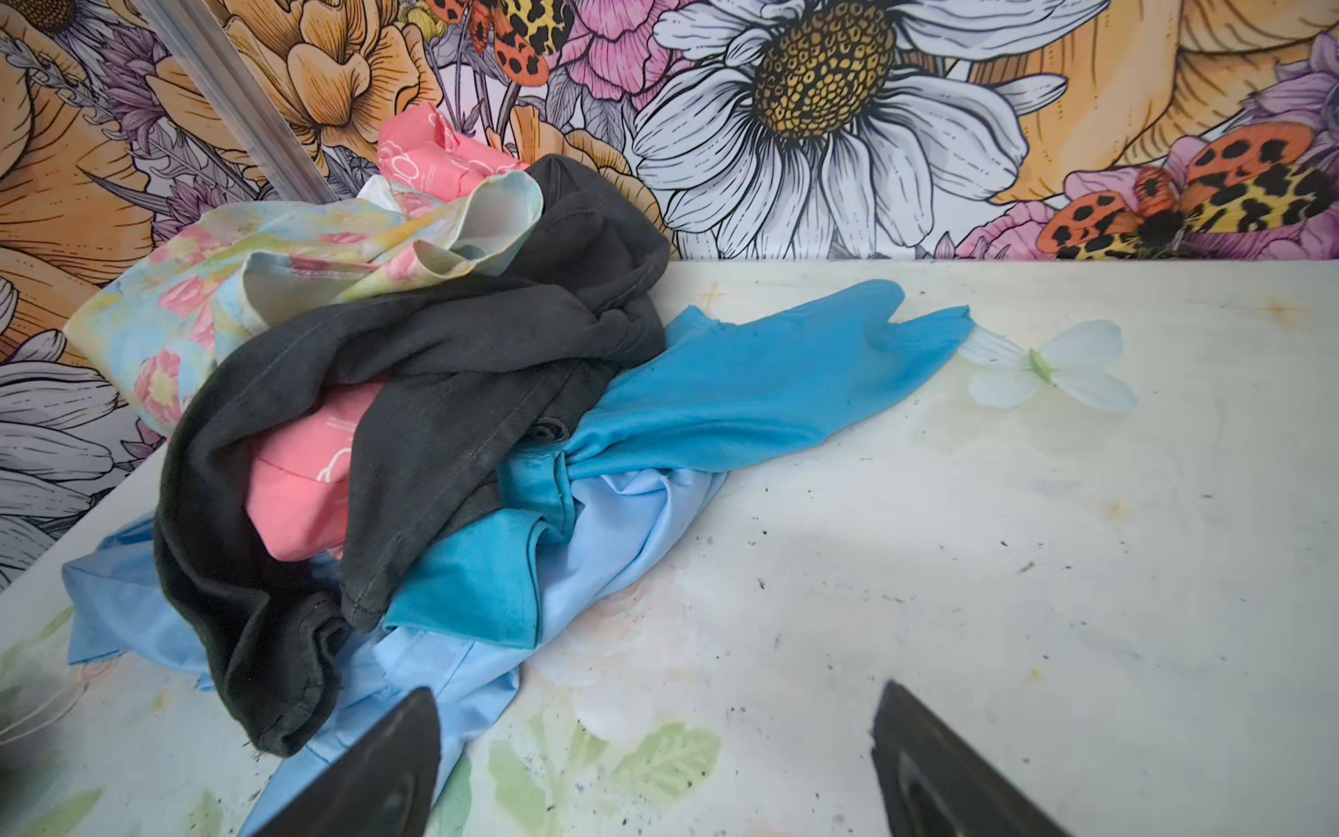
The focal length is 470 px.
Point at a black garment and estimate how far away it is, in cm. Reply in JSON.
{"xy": [495, 356], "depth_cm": 26.3}
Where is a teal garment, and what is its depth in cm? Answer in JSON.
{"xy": [746, 393], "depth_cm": 28.1}
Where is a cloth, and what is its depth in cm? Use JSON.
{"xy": [304, 451], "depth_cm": 24.4}
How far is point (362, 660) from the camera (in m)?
0.264
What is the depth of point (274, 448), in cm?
23.9
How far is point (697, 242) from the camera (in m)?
0.498
